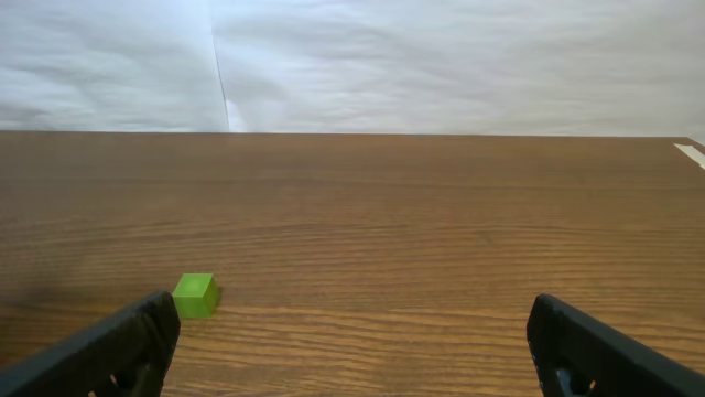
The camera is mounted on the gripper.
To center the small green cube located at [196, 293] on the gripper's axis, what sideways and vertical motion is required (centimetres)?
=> 12.7 to the left / 12.7 down
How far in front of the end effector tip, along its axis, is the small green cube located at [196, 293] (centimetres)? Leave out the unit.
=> 14.4
